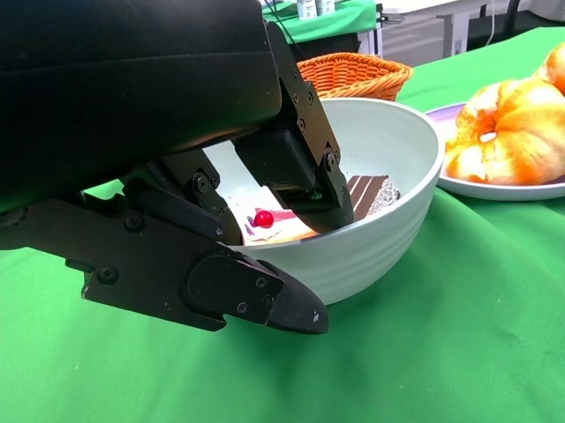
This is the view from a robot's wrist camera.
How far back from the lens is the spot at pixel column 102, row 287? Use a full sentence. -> The distance between the lens and the spot at pixel column 102, row 287 is 8.2 cm.
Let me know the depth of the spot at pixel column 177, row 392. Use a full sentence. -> The spot at pixel column 177, row 392 sits 20.9 cm from the camera.
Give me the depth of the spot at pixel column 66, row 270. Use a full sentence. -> The spot at pixel column 66, row 270 appears at a camera distance of 33.3 cm.
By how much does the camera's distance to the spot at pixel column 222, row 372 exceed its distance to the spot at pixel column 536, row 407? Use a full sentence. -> The depth gap between the spot at pixel column 536, row 407 and the farther spot at pixel column 222, row 372 is 4.9 cm.
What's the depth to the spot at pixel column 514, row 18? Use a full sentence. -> In this image, the depth of the spot at pixel column 514, row 18 is roughly 156.9 cm.
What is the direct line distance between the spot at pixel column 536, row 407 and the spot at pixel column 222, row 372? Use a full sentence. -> Between the spot at pixel column 536, row 407 and the spot at pixel column 222, row 372, the distance is 16.9 cm.
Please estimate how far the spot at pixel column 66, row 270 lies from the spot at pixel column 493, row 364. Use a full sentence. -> The Euclidean distance from the spot at pixel column 66, row 270 to the spot at pixel column 493, row 364 measures 36.0 cm.
